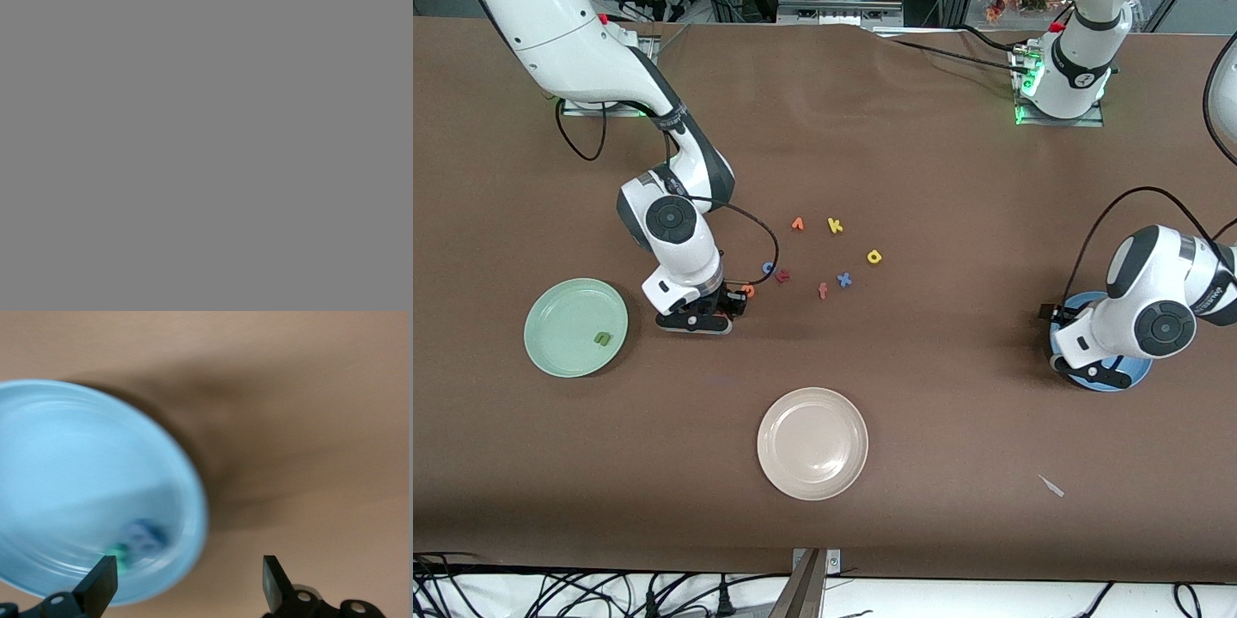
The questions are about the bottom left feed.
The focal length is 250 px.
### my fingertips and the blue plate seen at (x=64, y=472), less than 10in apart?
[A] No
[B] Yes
[B]

